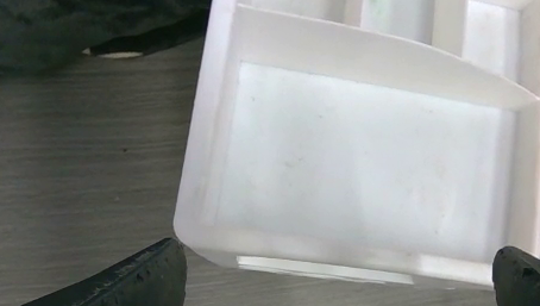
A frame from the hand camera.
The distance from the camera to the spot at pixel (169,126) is 47 cm.
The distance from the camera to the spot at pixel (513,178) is 26 cm.
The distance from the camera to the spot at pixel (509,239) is 25 cm.
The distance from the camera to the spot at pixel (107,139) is 47 cm.
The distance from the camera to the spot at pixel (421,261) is 20 cm.
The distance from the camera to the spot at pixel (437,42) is 27 cm.
